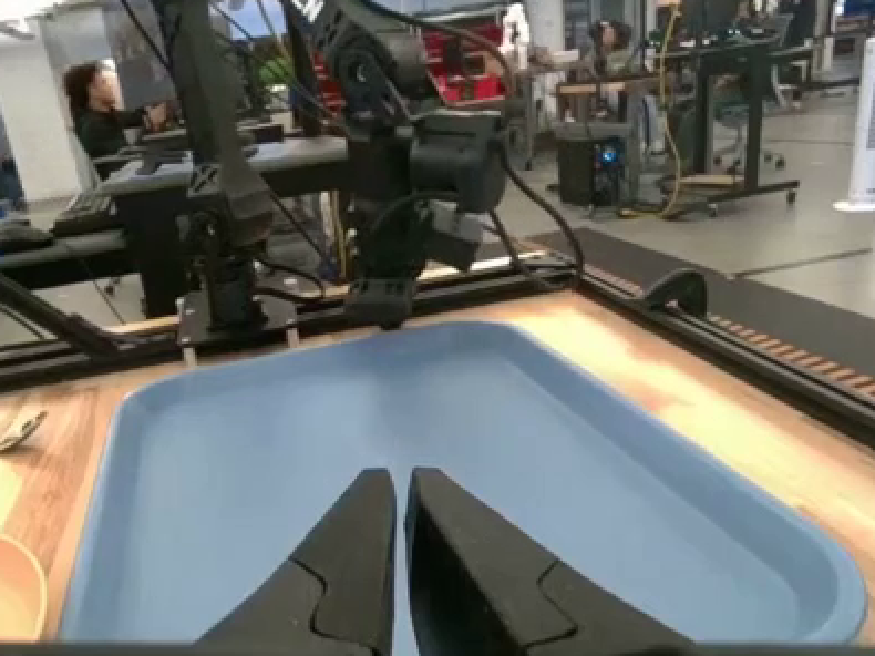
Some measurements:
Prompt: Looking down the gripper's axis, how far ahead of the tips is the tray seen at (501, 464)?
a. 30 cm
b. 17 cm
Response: a

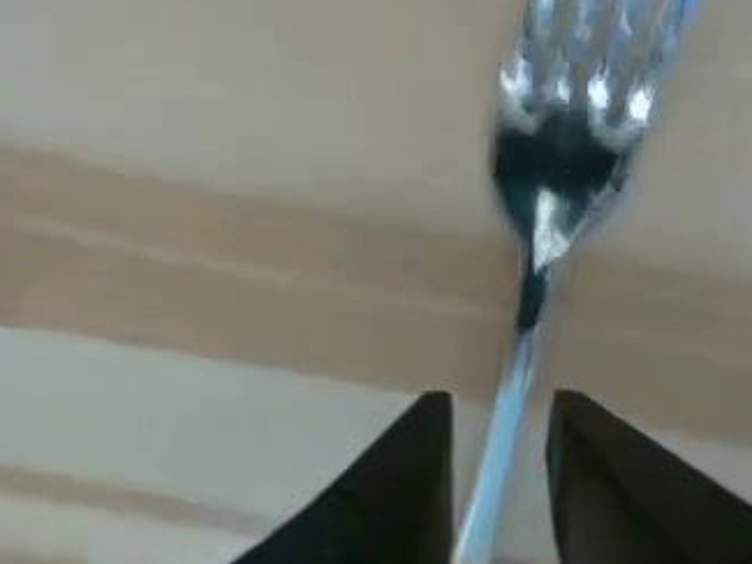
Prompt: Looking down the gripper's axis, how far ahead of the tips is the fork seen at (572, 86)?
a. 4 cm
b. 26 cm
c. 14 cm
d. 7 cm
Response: a

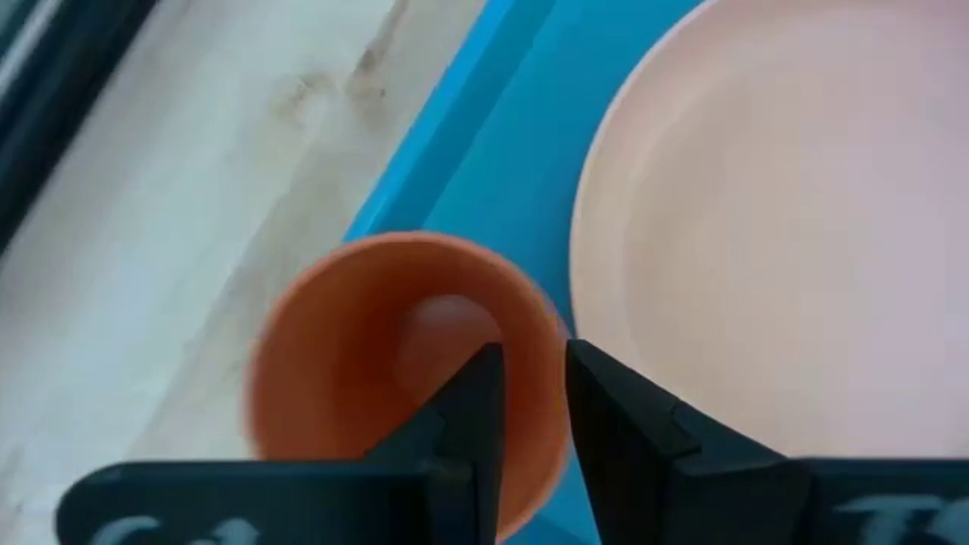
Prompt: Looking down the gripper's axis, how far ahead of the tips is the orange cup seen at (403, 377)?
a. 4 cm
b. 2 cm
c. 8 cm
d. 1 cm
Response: a

